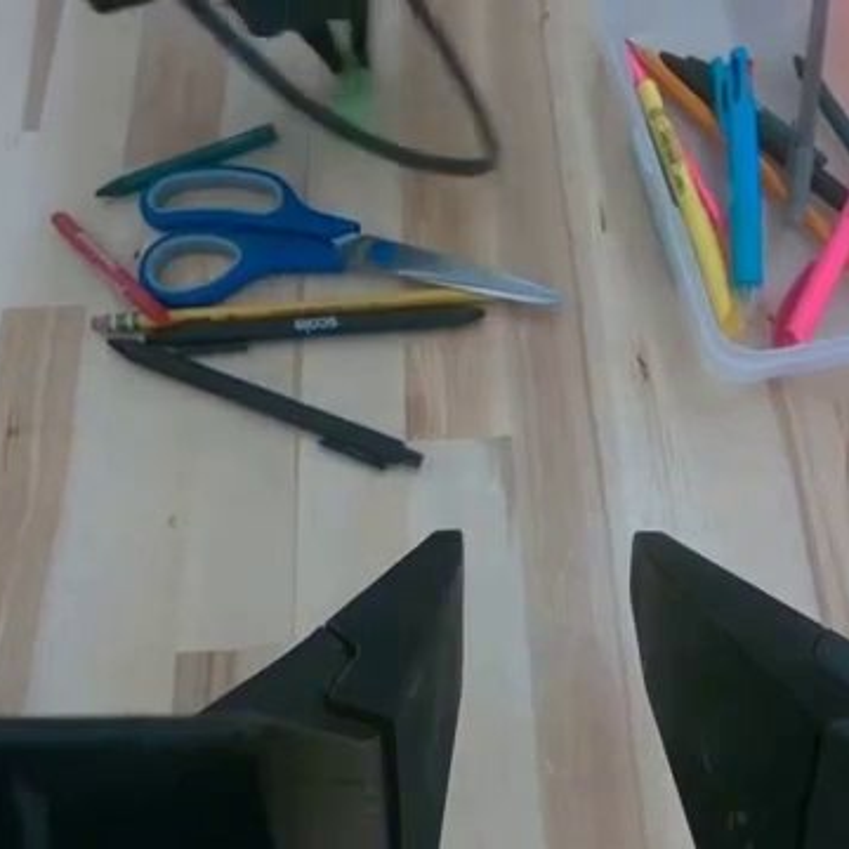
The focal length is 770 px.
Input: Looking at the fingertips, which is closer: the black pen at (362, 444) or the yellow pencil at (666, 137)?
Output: black pen
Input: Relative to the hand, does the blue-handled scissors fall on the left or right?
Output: left
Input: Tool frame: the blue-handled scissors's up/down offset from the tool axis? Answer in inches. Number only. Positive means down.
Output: -0.6
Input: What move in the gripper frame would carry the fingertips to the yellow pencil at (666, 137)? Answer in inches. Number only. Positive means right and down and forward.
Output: (3.0, -2.3, 11.1)
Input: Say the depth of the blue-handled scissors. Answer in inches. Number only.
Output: 13.6
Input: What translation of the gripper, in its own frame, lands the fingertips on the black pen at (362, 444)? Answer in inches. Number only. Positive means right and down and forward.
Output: (-2.3, 2.3, 7.6)
